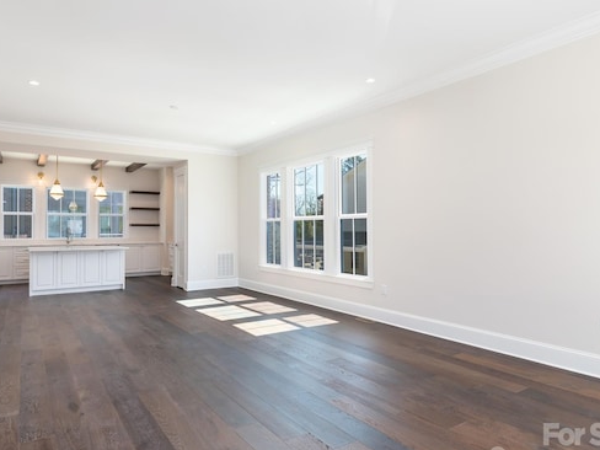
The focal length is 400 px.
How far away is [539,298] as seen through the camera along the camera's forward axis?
3522 mm

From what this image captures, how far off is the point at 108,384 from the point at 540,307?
3.55 m

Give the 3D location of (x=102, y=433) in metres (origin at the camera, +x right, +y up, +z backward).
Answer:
(-1.10, -1.16, -2.13)

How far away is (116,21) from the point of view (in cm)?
301

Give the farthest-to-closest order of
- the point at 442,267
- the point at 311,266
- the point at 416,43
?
the point at 311,266
the point at 442,267
the point at 416,43

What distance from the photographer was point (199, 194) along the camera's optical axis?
756cm

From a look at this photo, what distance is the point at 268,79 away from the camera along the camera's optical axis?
424 cm

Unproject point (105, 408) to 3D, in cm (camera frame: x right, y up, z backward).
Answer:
(-124, -117, -244)

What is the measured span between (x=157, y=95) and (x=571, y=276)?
451 centimetres

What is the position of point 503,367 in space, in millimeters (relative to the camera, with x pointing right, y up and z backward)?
(1664, -1169, -3362)

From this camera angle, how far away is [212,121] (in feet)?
19.0

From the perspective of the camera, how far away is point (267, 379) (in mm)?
3012

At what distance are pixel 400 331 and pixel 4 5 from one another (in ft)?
15.0

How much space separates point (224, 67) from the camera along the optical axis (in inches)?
154

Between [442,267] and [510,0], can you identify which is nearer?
[510,0]

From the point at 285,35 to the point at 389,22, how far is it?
816mm

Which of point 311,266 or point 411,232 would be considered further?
point 311,266

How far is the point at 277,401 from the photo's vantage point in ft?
8.59

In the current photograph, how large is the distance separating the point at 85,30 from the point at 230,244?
5211 millimetres

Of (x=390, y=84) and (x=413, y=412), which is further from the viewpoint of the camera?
(x=390, y=84)

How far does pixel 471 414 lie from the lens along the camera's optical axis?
8.11 ft

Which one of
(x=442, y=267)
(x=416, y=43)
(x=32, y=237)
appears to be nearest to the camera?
(x=416, y=43)

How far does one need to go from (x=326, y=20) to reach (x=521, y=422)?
3024 mm
